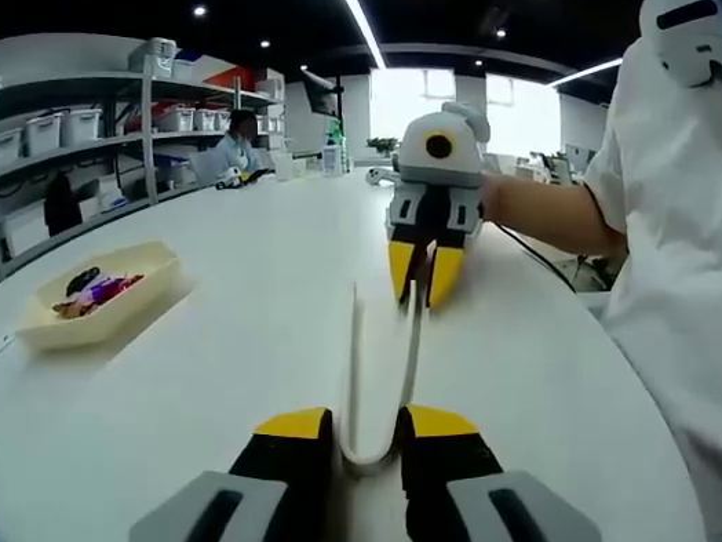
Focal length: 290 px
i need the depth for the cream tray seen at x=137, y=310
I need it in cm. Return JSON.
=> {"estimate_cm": 18.9}
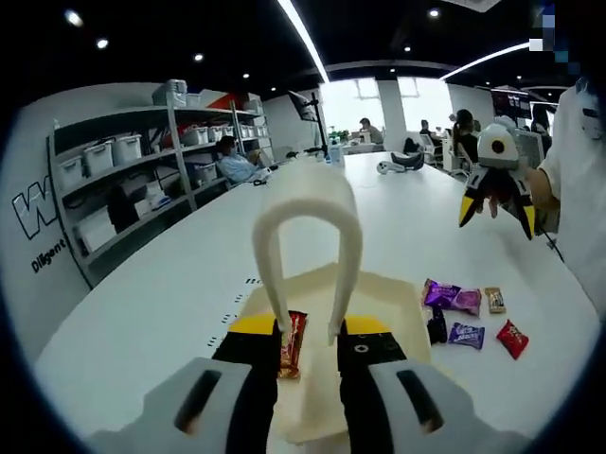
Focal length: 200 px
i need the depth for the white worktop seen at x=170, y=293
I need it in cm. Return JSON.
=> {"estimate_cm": 30.1}
